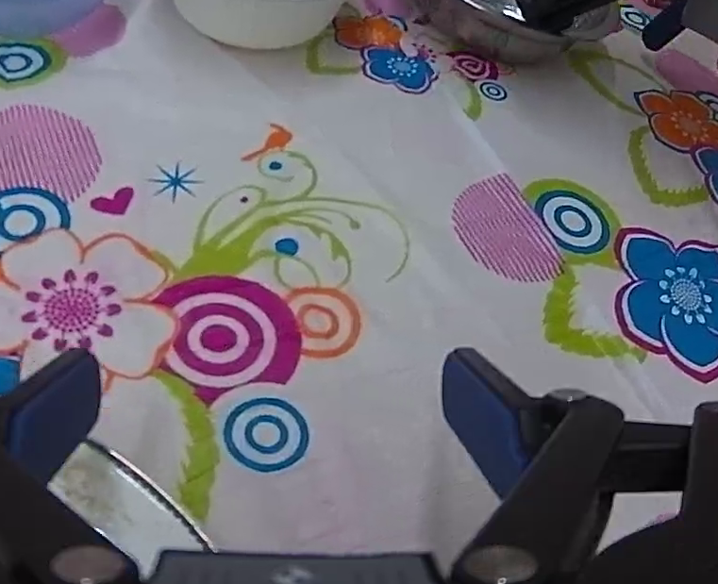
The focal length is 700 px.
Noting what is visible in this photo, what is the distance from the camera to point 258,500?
0.212 m

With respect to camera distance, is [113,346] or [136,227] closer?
[113,346]

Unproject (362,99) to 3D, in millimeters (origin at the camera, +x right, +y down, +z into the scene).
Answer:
(2, -94, 337)

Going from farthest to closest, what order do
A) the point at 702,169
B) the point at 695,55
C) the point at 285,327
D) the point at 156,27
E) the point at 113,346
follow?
the point at 695,55 → the point at 702,169 → the point at 156,27 → the point at 285,327 → the point at 113,346

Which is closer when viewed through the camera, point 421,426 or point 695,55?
point 421,426

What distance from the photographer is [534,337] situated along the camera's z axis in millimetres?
275

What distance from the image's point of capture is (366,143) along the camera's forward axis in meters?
0.318

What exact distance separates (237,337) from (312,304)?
0.032 metres

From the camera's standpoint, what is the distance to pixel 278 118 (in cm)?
31.4

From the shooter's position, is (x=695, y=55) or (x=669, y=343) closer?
(x=669, y=343)

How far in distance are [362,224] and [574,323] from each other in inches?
3.85

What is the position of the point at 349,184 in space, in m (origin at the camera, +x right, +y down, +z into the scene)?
(-0.004, -0.046, 0.300)

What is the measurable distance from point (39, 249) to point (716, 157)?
37.6 cm

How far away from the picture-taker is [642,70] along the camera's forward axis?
0.426 meters

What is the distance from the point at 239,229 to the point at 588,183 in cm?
18.0

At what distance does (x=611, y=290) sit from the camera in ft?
0.988

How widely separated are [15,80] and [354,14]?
19.4 cm

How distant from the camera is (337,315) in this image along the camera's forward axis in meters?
0.260

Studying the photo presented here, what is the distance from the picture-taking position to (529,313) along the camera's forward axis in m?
0.282

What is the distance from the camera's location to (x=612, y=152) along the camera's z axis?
1.188 feet

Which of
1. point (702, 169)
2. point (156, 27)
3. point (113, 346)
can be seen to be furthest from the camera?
point (702, 169)

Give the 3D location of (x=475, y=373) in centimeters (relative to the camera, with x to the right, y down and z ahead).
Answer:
(2.3, 1.6, 13.6)

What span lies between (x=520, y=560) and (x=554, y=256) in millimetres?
248
